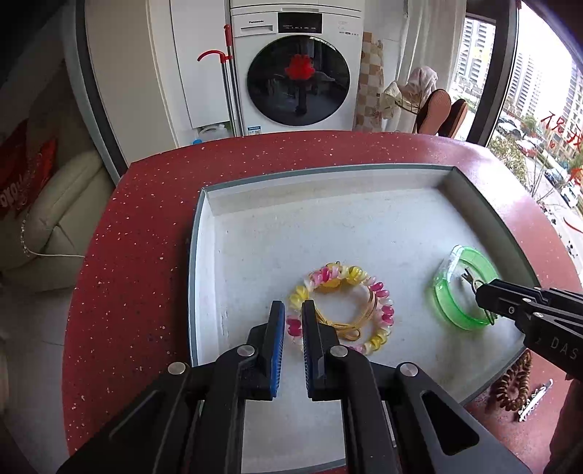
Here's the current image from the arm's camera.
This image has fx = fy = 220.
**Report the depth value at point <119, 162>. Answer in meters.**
Point <119, 162> sits about 0.706 m away.

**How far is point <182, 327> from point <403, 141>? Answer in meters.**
0.401 m

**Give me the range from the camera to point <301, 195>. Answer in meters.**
I'd estimate 0.212 m.

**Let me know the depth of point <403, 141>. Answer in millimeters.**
318 mm from the camera.

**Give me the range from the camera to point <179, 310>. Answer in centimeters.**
I'd estimate 15.6 cm.

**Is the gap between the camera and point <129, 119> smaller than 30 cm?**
no

